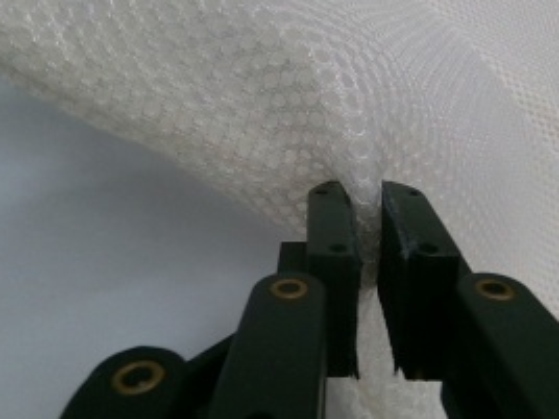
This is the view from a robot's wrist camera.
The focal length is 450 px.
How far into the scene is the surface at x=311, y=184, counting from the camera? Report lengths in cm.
Around 11.4 centimetres
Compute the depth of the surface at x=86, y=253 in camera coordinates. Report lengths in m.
Around 0.142 metres
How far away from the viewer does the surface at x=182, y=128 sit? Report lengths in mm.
Around 108 millimetres
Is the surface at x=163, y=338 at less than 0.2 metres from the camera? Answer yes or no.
Yes
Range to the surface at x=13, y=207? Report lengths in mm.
Around 141 millimetres
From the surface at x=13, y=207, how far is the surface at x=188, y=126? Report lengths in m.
Around 0.070 metres
